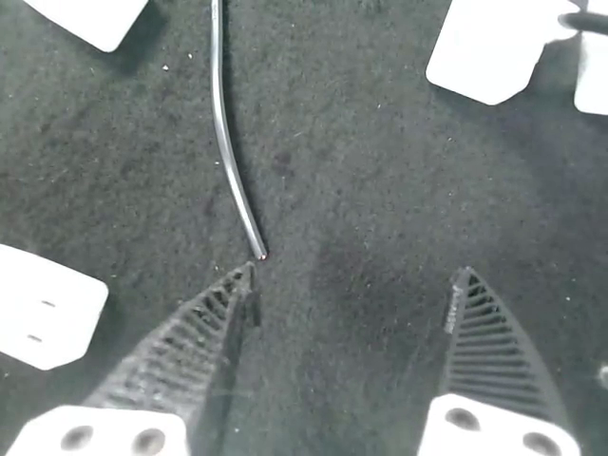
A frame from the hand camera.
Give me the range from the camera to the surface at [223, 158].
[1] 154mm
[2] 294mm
1
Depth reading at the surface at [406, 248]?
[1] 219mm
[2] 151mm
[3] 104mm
2
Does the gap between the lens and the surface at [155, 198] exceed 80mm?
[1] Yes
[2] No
1
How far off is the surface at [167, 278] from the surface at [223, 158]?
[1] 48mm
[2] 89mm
1
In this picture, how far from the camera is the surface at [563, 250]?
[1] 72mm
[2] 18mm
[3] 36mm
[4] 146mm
4
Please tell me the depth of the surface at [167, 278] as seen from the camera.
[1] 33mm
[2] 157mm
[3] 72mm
2
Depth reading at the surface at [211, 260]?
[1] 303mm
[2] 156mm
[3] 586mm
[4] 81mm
2
